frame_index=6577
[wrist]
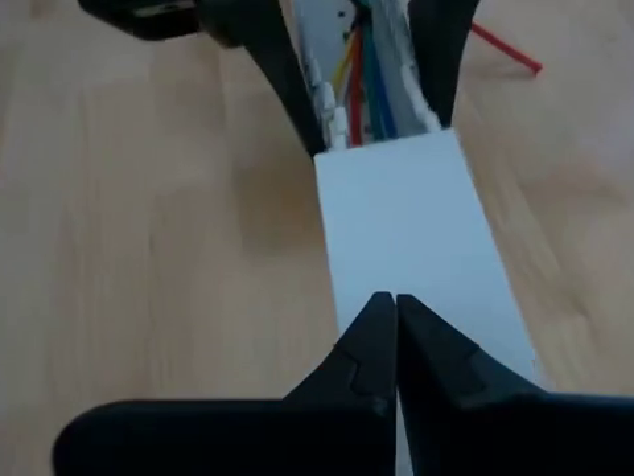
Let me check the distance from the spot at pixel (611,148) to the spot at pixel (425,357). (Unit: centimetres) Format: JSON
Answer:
{"answer_cm": 19.3}
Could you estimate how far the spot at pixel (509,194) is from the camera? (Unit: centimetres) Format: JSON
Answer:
{"answer_cm": 19.5}
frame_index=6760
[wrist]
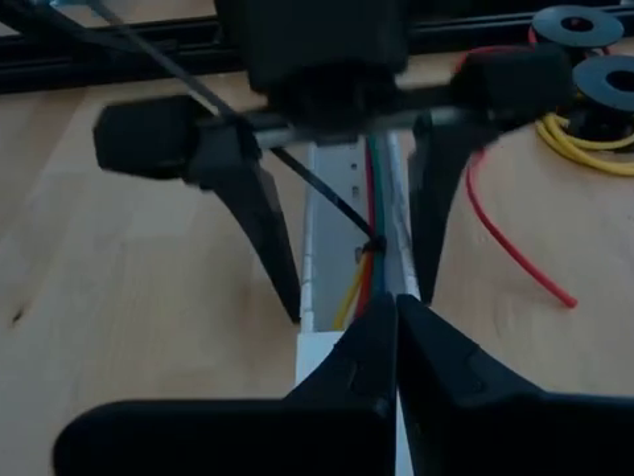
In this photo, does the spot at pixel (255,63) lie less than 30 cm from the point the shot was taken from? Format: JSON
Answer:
{"answer": true}
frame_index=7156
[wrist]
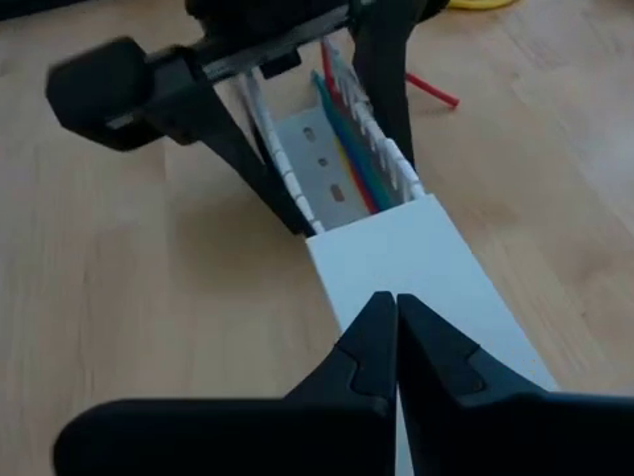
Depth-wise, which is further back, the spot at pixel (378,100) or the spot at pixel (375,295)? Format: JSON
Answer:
{"answer": "spot at pixel (378,100)"}
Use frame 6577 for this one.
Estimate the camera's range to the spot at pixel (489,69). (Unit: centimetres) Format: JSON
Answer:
{"answer_cm": 23.9}
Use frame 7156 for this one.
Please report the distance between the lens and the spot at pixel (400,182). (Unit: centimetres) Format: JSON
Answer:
{"answer_cm": 17.9}
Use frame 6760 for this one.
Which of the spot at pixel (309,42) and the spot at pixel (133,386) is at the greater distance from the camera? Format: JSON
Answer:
{"answer": "spot at pixel (133,386)"}
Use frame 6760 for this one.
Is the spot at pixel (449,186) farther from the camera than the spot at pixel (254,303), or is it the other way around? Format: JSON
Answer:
{"answer": "spot at pixel (254,303)"}
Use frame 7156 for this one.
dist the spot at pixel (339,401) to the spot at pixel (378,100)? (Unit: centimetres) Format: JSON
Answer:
{"answer_cm": 16.4}
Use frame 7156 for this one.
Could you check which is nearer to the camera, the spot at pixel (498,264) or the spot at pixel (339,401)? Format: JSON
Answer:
{"answer": "spot at pixel (339,401)"}
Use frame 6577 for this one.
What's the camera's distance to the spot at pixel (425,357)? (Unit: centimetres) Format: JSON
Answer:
{"answer_cm": 6.9}
